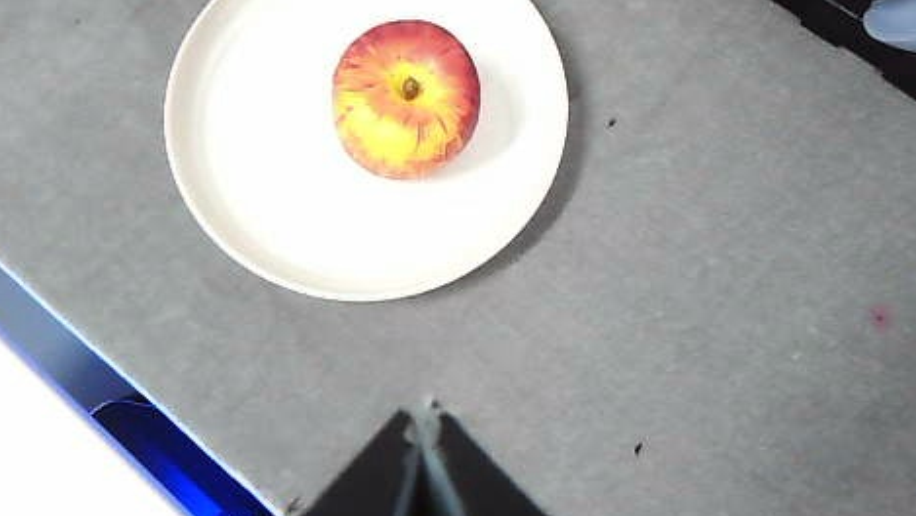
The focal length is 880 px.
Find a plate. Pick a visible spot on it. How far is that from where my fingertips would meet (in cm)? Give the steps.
Where the fingertips would meet: pixel (430, 429), depth ~ 13.4 cm
Plate: pixel (280, 196), depth ~ 44.7 cm
Forward = object depth - fingertip depth = 44.7 - 13.4 = 31.3 cm
Right of the fingertips ~ -7.7 cm
Down from the fingertips ~ -5.8 cm
Distance = sqrt(forward**2 + right**2 + down**2) = sqrt(31.3**2 + (-7.7)**2 + (-5.8)**2) = 32.8 cm
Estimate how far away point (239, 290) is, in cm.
44.0
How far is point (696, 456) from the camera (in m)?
0.409
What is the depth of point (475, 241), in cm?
43.0
